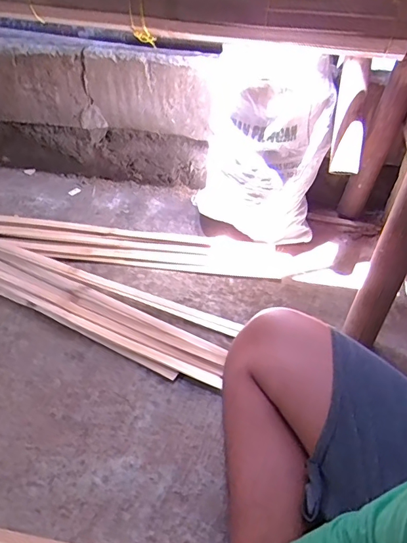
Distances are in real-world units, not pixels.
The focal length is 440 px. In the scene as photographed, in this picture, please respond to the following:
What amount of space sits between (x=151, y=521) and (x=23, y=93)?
3.317 feet

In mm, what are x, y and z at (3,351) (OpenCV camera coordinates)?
(-379, 151, 826)

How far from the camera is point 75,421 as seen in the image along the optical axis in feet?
2.381

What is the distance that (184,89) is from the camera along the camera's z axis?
1.025 meters

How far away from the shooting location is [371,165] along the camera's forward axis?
107.7 cm

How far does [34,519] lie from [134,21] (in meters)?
0.740

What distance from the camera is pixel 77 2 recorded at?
651 mm

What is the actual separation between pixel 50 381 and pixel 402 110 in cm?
96.9

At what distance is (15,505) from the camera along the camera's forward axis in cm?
62.8

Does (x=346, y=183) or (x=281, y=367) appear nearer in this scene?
(x=281, y=367)

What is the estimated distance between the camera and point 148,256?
1.018 meters

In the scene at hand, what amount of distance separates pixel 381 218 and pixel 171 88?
0.626 m

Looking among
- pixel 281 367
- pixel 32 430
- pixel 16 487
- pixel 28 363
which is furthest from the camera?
pixel 28 363

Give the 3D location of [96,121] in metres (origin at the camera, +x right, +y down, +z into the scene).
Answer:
(-0.274, -0.383, 1.117)

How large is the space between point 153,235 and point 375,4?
2.115ft

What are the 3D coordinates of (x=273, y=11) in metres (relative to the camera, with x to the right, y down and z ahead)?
(0.104, -0.386, 0.647)

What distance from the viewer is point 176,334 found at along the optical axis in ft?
2.778

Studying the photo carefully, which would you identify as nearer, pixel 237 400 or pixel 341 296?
pixel 237 400

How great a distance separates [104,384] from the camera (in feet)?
2.545

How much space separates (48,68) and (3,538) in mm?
957

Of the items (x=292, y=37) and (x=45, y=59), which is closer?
(x=292, y=37)

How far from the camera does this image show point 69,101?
1090 mm

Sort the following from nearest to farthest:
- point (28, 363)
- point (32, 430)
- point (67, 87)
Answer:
point (32, 430)
point (28, 363)
point (67, 87)
